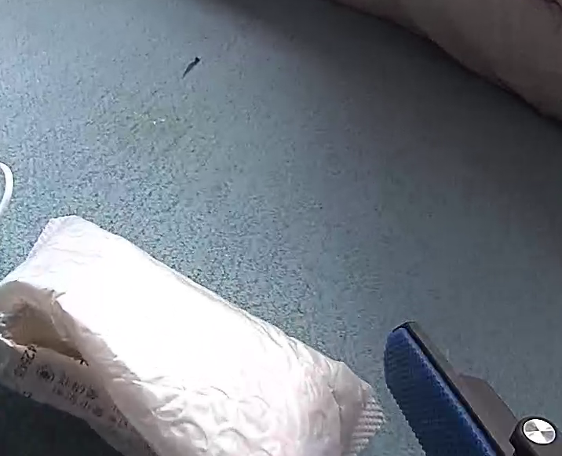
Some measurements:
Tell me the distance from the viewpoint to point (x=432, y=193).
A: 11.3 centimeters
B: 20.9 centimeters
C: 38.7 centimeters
B
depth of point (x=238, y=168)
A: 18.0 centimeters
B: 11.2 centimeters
A
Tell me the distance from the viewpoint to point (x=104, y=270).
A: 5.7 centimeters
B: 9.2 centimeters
B
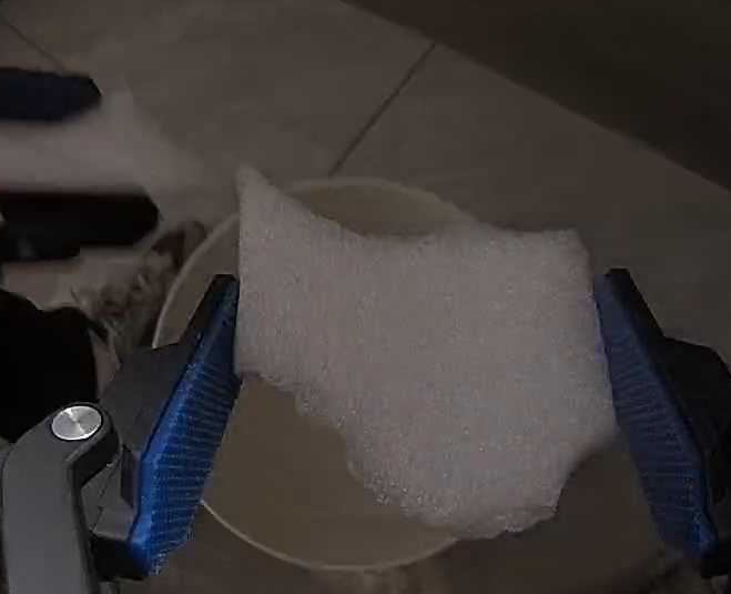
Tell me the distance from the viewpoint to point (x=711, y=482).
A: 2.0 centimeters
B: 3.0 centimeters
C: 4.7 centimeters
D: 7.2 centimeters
D
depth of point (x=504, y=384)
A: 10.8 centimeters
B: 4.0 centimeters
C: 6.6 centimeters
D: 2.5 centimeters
A
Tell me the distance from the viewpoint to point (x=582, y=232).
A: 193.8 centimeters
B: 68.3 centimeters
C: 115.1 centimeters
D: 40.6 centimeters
B
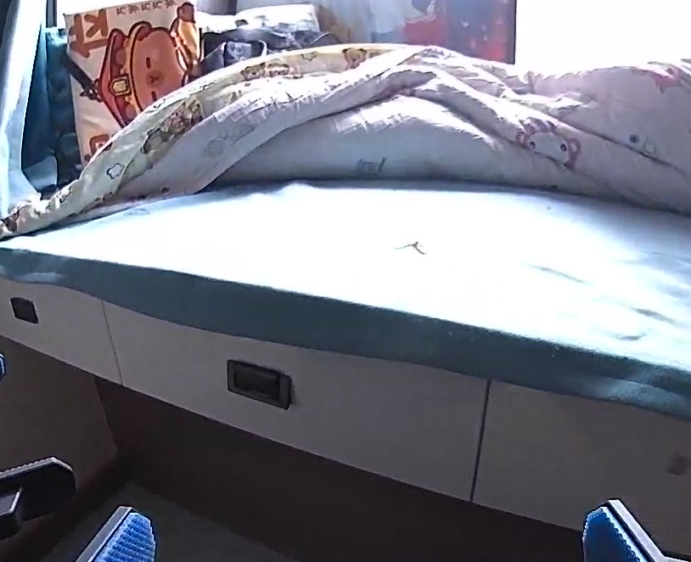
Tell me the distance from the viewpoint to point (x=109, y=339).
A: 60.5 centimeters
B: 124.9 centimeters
A
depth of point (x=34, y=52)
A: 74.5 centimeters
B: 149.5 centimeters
A
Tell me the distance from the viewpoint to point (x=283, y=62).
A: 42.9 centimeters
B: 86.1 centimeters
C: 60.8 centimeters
B
